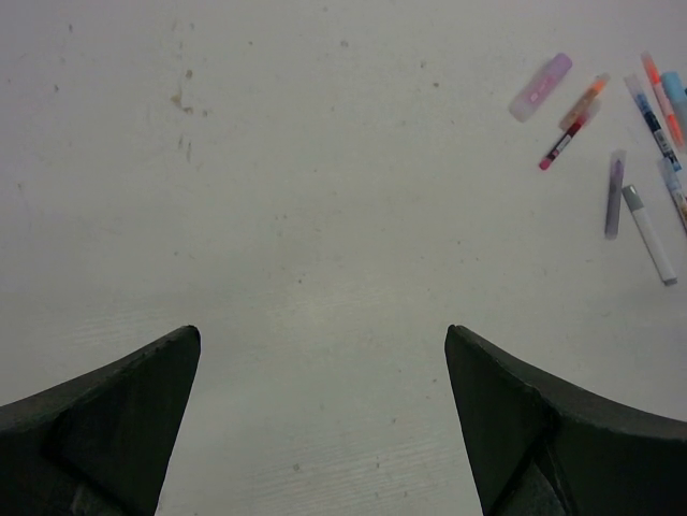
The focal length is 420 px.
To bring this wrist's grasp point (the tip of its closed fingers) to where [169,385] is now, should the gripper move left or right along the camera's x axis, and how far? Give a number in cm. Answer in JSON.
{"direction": "left", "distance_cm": 4.4}

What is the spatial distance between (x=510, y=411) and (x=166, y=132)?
14.02 inches

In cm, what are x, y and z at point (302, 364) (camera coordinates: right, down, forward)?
(-3.8, 8.3, 33.6)

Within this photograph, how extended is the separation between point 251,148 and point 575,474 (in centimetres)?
35.7

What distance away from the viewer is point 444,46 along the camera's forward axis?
1.561ft

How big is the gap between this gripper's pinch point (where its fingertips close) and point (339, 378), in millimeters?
205

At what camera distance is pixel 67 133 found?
332 millimetres

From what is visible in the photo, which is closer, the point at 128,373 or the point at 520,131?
the point at 128,373

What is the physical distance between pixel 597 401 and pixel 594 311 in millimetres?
406

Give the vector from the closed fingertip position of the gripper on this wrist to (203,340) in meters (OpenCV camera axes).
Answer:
(-0.104, 0.036, 0.172)

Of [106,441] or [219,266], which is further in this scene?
[219,266]

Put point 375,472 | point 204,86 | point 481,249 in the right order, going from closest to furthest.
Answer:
point 375,472, point 204,86, point 481,249

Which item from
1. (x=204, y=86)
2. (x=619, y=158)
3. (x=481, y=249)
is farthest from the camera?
(x=619, y=158)

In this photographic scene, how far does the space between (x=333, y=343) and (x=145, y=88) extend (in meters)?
0.274

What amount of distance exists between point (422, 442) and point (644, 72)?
578 millimetres

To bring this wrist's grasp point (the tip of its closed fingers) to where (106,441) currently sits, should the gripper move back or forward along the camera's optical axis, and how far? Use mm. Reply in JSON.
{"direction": "back", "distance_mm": 61}

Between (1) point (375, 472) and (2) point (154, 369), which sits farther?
(1) point (375, 472)

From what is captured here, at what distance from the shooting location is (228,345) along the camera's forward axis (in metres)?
0.324

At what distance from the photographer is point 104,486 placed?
0.086 metres

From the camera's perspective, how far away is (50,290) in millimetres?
300

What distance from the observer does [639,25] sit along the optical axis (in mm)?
594

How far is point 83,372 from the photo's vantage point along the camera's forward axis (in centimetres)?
29.2

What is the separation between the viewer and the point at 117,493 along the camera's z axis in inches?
3.60

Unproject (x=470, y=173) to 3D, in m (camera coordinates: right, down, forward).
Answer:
(0.126, -0.091, 0.436)

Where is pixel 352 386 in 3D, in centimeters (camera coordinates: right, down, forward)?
(0.2, 10.2, 34.2)

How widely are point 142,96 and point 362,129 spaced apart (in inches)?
7.87

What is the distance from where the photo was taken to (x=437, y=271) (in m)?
0.393
